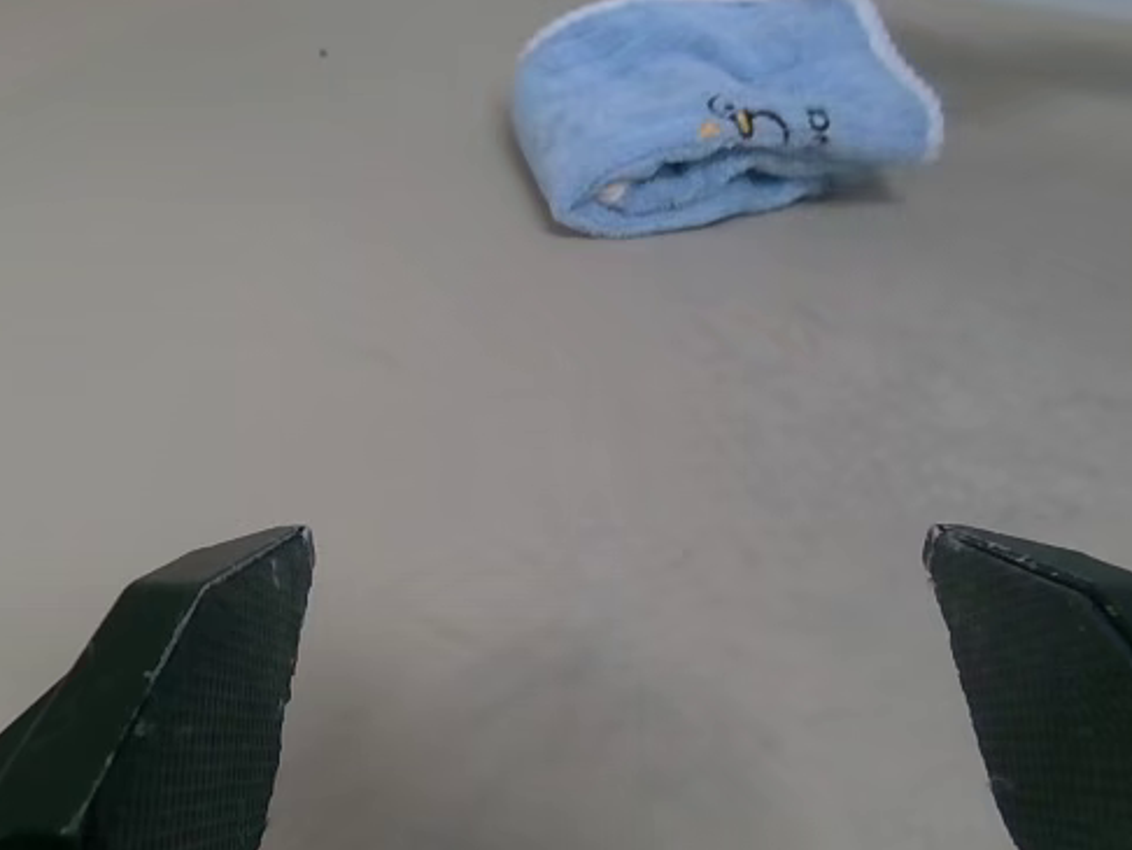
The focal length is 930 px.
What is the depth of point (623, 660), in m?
0.20
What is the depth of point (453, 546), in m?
0.23
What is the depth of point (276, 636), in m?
0.09
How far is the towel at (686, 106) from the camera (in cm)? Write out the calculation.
Real size ≈ 15.3 cm
Edge pixels: (519, 134), (909, 69)
Apparent size = √((909 − 519)² + (134 − 69)²) = 395 px
Distance from the camera = focal length × real size / apparent size = 930 × 15.3 / 395 = 36.0 cm
